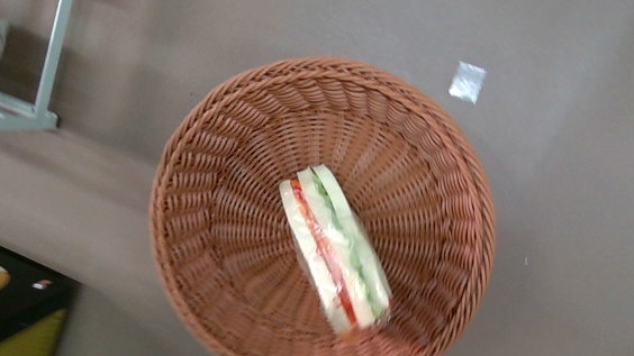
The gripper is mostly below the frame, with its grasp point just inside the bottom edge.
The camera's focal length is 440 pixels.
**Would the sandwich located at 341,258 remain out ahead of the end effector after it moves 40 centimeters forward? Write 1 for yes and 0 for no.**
0

